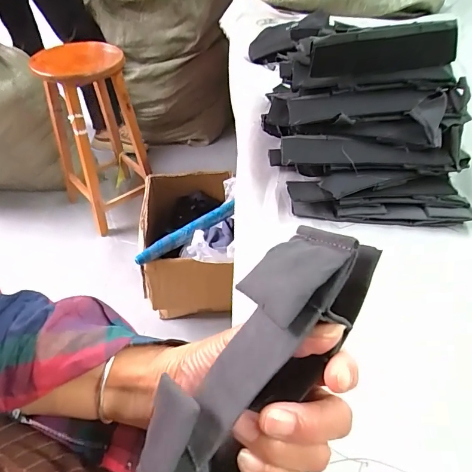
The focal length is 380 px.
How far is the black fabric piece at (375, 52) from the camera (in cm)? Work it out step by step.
Opposite edges: (311, 56), (457, 42)
True size ~ 17.9 cm
Apparent size = sqrt((457 - 311)**2 + (56 - 42)**2) = 147 px
Depth = focal length * true size / apparent size = 380 * 17.9 / 147 = 46.3 cm
